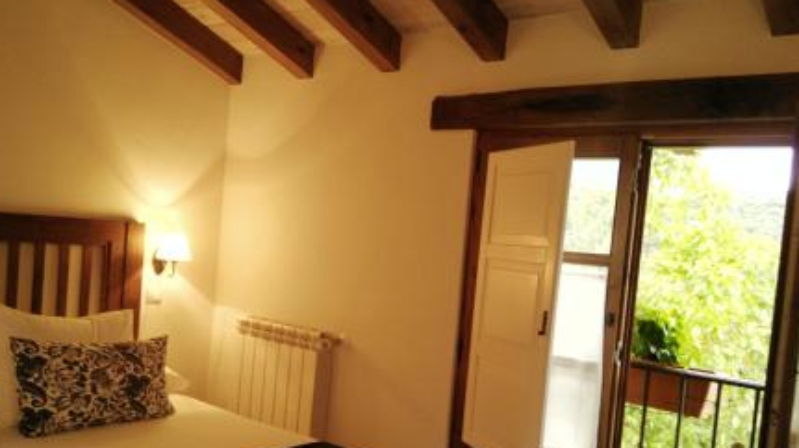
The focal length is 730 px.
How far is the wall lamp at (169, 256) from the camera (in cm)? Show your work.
Edges: (171, 232), (171, 277)
True span ≈ 23.3 cm
Apparent span = 277 - 232 = 45 px
Depth = focal length × true span / apparent span = 730 × 23.3 / 45 = 378.0 cm
